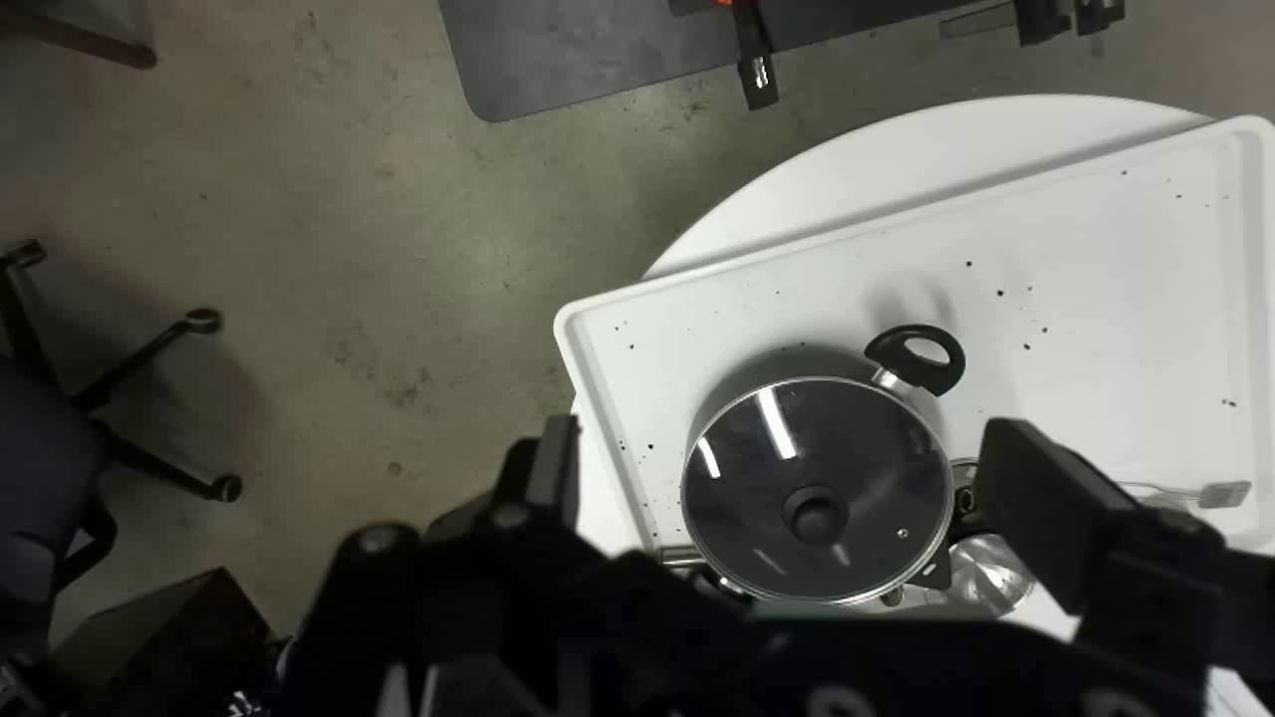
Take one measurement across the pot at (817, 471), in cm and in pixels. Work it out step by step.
True size ≈ 24.1 cm
Edges: (688, 450), (950, 469)
Size in pixels = √((950 − 688)² + (469 − 450)²) = 263 px
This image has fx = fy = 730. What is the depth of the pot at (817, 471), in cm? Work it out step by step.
Depth = focal length × true size / size in pixels = 730 × 24.1 / 263 = 66.9 cm
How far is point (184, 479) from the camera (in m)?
1.713
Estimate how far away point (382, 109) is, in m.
1.454
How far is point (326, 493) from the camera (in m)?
1.848
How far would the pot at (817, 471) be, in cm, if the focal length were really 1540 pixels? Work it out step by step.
Depth = focal length × true size / size in pixels = 1540 × 24.1 / 263 = 141.1 cm
